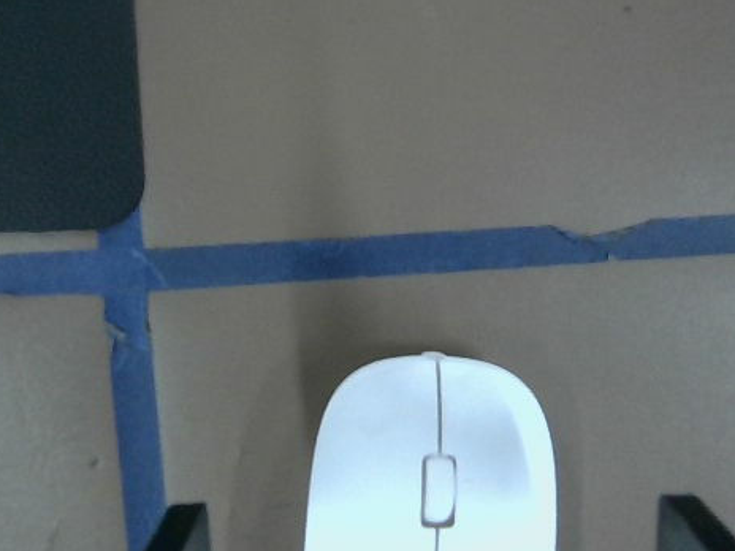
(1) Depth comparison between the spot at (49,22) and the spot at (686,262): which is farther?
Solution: spot at (686,262)
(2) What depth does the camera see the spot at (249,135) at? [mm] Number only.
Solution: 166
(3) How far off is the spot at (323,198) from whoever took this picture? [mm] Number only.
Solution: 170
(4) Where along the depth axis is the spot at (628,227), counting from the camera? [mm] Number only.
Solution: 179
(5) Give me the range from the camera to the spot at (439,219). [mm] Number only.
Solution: 174
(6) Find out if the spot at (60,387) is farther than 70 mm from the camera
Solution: Yes.
